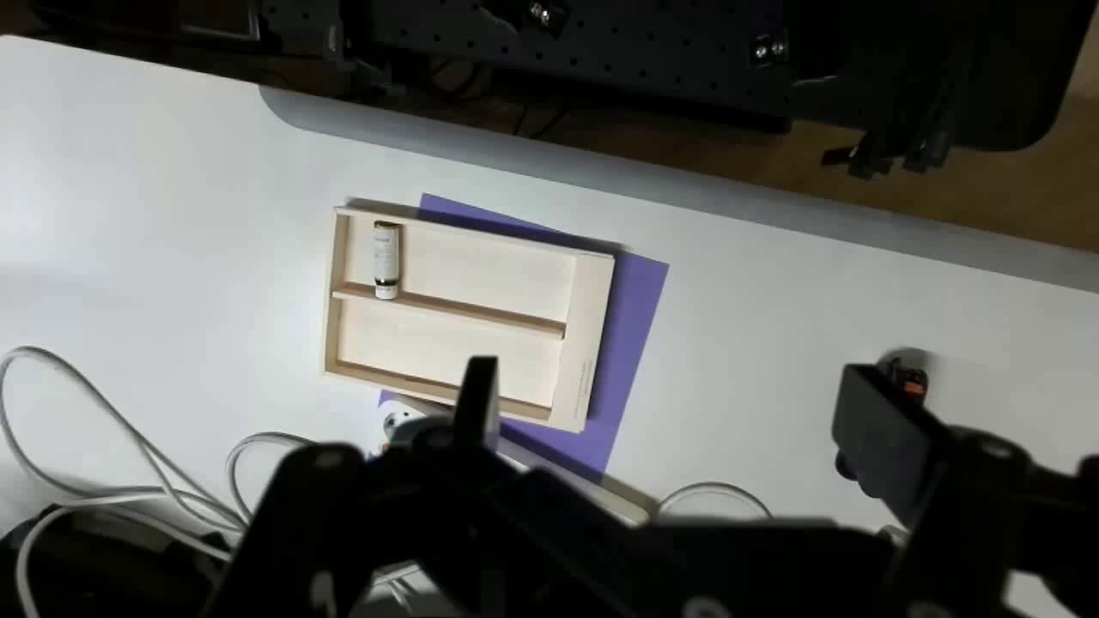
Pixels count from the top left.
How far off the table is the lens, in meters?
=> 0.627
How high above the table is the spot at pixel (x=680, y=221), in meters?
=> 0.000
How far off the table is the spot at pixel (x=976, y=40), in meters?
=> 0.045
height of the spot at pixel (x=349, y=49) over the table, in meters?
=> 0.032
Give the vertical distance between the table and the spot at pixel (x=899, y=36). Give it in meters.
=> 0.039
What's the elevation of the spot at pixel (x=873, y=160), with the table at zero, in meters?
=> 0.025
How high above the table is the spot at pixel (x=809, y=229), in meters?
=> 0.000
